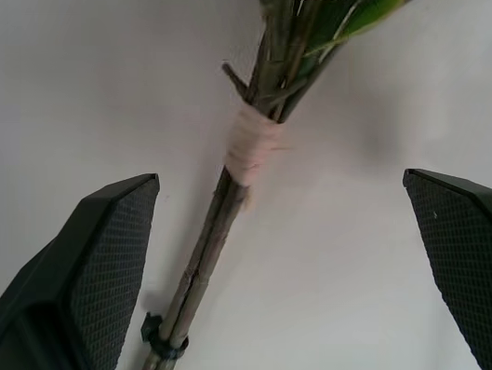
Query: Please tell me the depth of the taped binding as seen from the camera. [cm]
Result: I'd say 10.3 cm.
Query: Looking at the taped binding, how wide is it, in cm?
Result: It measures about 1.3 cm.
